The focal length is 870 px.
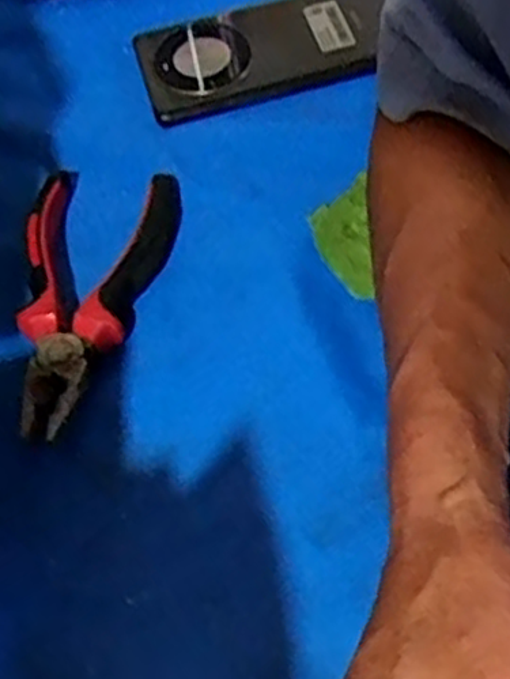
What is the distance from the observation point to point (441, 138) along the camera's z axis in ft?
1.18

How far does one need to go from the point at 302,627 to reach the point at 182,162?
253 millimetres

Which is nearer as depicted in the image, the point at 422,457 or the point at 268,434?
the point at 422,457

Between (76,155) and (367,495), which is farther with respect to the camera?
(76,155)

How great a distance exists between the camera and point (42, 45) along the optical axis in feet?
1.75

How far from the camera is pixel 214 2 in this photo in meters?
0.54

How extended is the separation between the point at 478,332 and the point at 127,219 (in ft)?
0.68

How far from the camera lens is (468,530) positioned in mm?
266

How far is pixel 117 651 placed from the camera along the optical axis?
34.1 cm

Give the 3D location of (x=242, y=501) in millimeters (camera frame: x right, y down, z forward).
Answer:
(-5, 69, 368)

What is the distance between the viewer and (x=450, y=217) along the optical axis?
0.35 metres

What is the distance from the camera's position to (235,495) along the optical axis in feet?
1.21

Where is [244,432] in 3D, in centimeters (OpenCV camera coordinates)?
(-0.5, 4.1, 38.6)

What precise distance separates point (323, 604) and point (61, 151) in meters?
0.29

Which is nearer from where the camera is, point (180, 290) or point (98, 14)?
point (180, 290)

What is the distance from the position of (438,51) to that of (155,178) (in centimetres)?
16.9

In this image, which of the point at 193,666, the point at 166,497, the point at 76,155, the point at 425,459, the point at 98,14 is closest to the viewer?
the point at 425,459

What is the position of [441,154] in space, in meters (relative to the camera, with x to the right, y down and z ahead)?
(0.076, -0.075, 0.356)

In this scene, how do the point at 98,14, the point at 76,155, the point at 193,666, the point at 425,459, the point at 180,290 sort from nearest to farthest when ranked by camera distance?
1. the point at 425,459
2. the point at 193,666
3. the point at 180,290
4. the point at 76,155
5. the point at 98,14

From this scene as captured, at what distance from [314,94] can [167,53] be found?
0.289ft

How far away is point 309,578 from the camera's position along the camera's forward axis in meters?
0.34

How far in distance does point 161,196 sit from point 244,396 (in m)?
0.12

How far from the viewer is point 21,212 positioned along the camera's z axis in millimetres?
464
